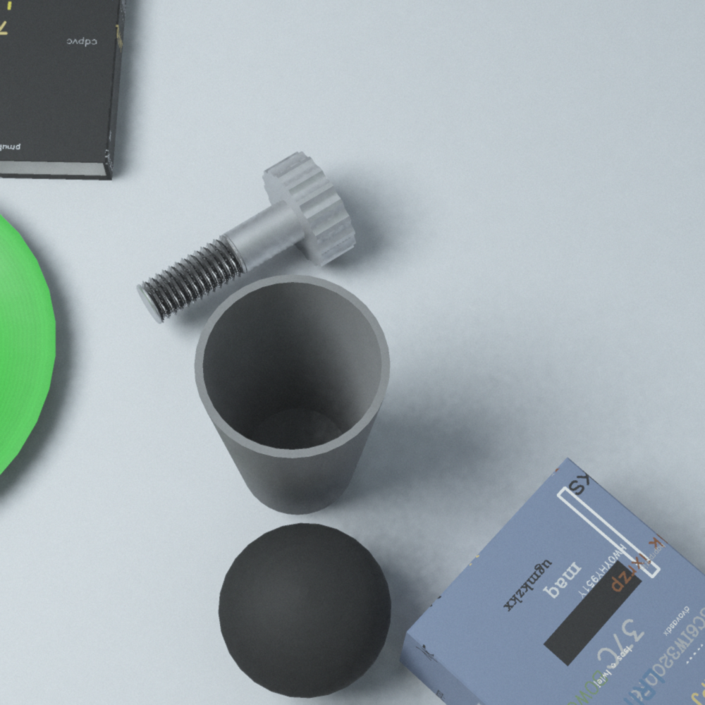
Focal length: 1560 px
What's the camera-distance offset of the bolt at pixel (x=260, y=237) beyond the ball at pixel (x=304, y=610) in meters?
0.090

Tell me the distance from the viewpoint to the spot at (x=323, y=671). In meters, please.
0.574

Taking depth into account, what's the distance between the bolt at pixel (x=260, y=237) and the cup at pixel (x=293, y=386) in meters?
0.066

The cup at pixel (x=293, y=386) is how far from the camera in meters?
0.641

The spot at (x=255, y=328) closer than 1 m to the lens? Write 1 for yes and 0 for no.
1

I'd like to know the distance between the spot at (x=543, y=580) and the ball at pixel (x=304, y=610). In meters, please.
0.089

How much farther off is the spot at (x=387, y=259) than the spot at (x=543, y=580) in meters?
0.114

